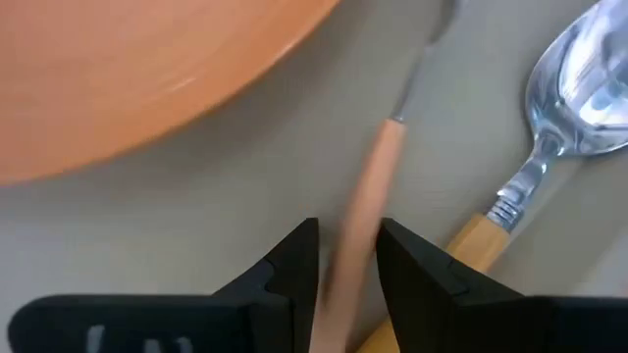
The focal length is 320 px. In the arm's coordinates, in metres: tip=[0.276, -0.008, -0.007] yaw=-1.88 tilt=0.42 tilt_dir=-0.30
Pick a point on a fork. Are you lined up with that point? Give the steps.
Fork: at (378, 168)
Spot straight below the gripper: (346, 233)
Gap right in the picture ≈ 0.010 m
Gap up in the picture ≈ 0.022 m
Picture right, in the arm's axes = (cos(yaw), sin(yaw)) = (cos(-1.88), sin(-1.88)) = (-0.304, -0.953)
Picture up, in the arm's axes = (-sin(yaw), cos(yaw)) = (0.953, -0.304)
Move = gap right * picture right + gap up * picture up = 0.010 * (-0.304, -0.953) + 0.022 * (0.953, -0.304) = (0.018, -0.016) m
New position = tip + move = (0.276, -0.008) + (0.018, -0.016) = (0.294, -0.024) m
Length of the move = sqrt(0.018^2 + (-0.016)^2) = 0.024 m
Lined up (within 0.02 m)? 0.024 >= 0.02, so no
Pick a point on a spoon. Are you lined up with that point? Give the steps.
Spoon: at (579, 79)
Spot straight below the gripper: (346, 233)
Gap right in the picture ≈ 0.078 m
Gap up in the picture ≈ 0.052 m
Picture right, in the arm's axes = (cos(yaw), sin(yaw)) = (cos(-1.88), sin(-1.88)) = (-0.304, -0.953)
Picture up, in the arm's axes = (-sin(yaw), cos(yaw)) = (0.953, -0.304)
Move = gap right * picture right + gap up * picture up = 0.078 * (-0.304, -0.953) + 0.052 * (0.953, -0.304) = (0.026, -0.090) m
New position = tip + move = (0.276, -0.008) + (0.026, -0.090) = (0.302, -0.098) m
Length of the move = sqrt(0.026^2 + (-0.090)^2) = 0.094 m
Lined up (within 0.02 m)? 0.094 >= 0.02, so no
